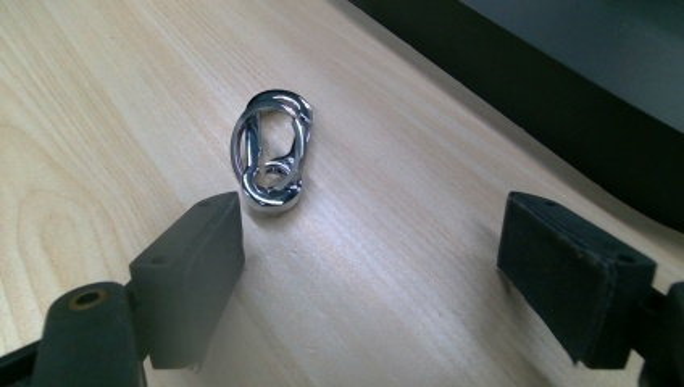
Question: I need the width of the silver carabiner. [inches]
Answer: About 0.9 inches.

